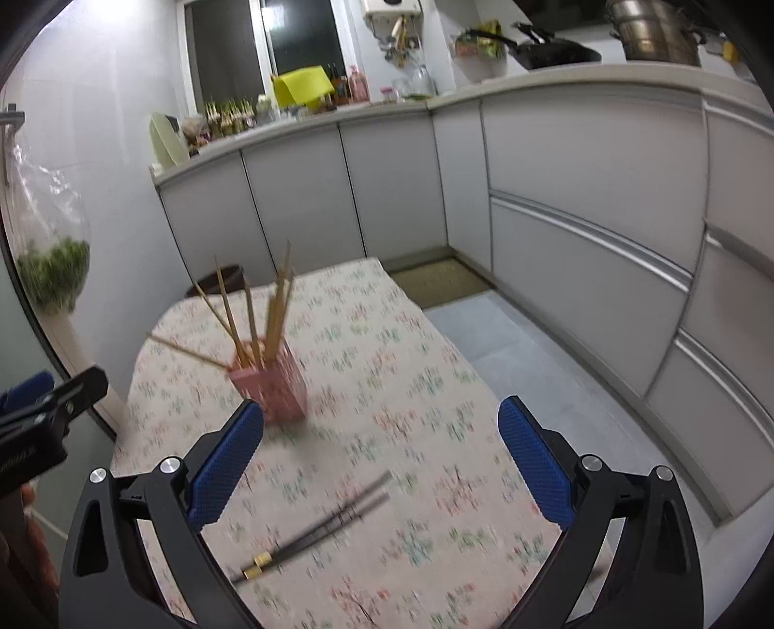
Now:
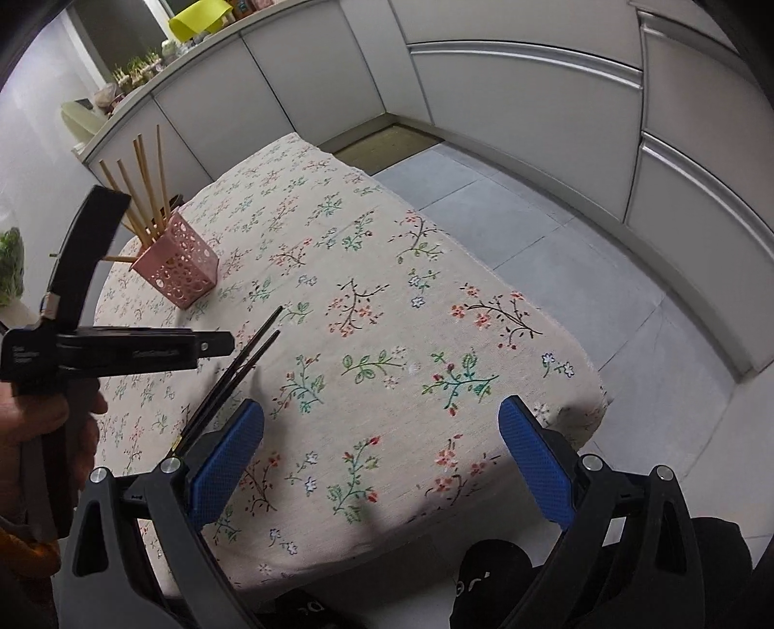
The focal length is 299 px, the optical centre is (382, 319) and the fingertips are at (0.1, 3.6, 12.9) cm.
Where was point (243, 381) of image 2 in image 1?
[350, 528]
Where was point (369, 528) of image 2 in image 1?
out of view
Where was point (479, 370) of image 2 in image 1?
[543, 547]
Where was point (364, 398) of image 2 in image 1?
[464, 560]
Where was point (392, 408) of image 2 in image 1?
[483, 568]
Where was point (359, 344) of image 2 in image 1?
[462, 522]
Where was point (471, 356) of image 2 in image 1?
[539, 538]
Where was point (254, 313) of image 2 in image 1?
[360, 469]
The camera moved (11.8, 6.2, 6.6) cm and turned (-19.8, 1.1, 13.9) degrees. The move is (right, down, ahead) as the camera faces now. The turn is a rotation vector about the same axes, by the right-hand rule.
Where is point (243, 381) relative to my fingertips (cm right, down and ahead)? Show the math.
Match in image 1: (350, 528)
Lens distortion: too large to triangulate
Depth ≈ 22.7 cm
Right of the camera ≈ -11.6 cm
Down from the camera ≈ 5.2 cm
Offset = (right, down, depth) - fingertips = (-11.6, 5.2, 22.7) - (0.1, 3.6, 12.9) = (-11.7, 1.6, 9.8) cm
Between the fingers? no
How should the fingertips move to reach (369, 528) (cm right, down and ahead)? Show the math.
Match in image 1: out of view, so can't triangulate
Depth ≈ 13.7 cm
Right of the camera ≈ -0.7 cm
Down from the camera ≈ 11.7 cm
Offset = (right, down, depth) - fingertips = (-0.7, 11.7, 13.7) - (0.1, 3.6, 12.9) = (-0.8, 8.1, 0.8) cm
Between the fingers? no
